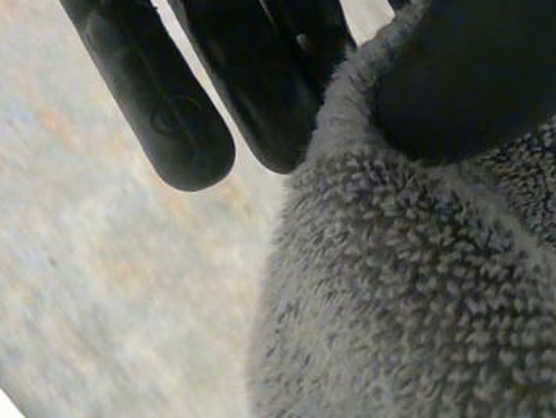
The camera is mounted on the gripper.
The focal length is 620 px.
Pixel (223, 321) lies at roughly 712 mm from the camera.
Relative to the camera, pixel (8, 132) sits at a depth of 714 mm.
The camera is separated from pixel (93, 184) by 713 mm.
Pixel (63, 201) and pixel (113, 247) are 74 mm apart.
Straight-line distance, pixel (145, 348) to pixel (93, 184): 190 mm.
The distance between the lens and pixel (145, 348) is 713 mm.
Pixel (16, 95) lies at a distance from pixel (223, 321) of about 339 mm.
